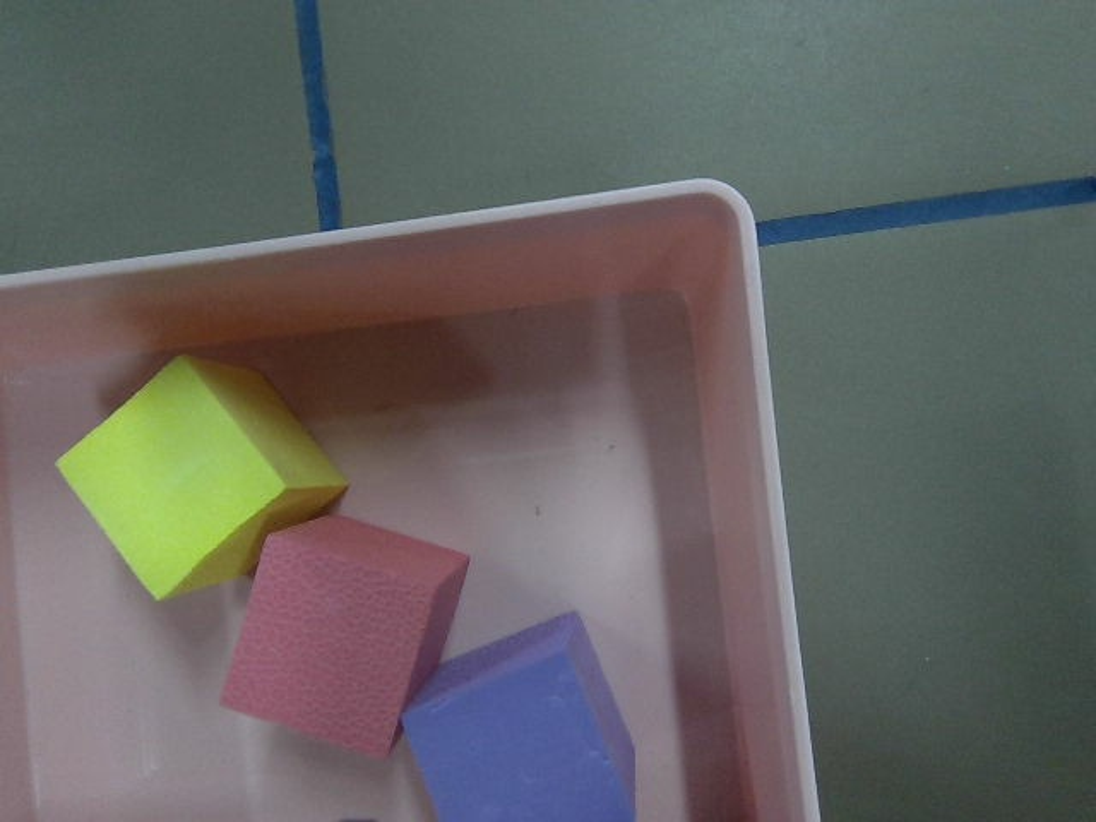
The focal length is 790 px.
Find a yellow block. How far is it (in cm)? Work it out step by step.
Location: (202, 466)
Edges: (113, 543), (285, 405)
Apparent size = √((285 − 113)² + (543 − 405)²) = 221 px
Actual size ≈ 8.2 cm
Distance = focal length × actual size ÷ apparent size = 790 × 8.2 ÷ 221 = 29.3 cm
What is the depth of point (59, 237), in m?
0.353
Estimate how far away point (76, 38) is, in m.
0.356
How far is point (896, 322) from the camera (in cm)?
31.6
